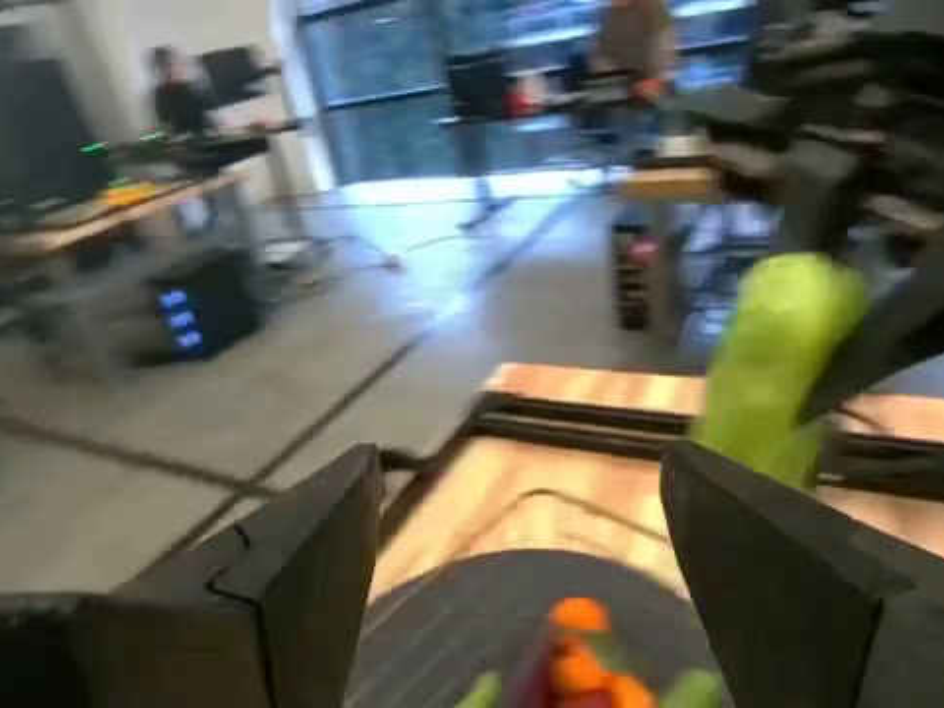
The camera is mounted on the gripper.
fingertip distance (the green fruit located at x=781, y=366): 128 mm.
